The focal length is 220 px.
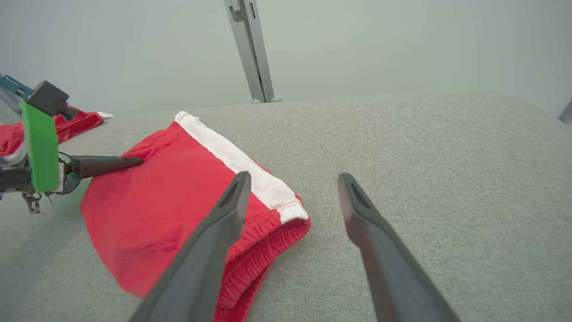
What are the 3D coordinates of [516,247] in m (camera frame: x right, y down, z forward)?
(0.189, 0.072, 0.170)

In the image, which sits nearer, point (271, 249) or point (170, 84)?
point (271, 249)

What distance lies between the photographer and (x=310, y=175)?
0.254 m

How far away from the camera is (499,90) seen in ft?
2.079

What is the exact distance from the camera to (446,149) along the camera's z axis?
0.259 metres

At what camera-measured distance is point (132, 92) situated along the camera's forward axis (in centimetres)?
76.4

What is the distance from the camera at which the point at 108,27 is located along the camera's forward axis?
2.040 feet

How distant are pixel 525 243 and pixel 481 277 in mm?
55

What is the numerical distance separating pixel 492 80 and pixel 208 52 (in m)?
0.840

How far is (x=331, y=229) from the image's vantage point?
0.667ft

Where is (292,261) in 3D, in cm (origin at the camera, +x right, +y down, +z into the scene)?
(0.6, 8.7, 18.8)

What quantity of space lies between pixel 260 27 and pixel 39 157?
0.559 meters

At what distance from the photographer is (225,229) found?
0.257ft

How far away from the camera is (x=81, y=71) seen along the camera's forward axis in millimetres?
723

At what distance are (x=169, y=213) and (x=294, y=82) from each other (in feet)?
1.859

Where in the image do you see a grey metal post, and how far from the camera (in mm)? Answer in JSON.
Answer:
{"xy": [250, 49], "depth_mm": 637}

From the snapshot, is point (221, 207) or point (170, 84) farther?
point (170, 84)

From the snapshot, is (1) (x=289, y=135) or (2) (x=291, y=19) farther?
(2) (x=291, y=19)
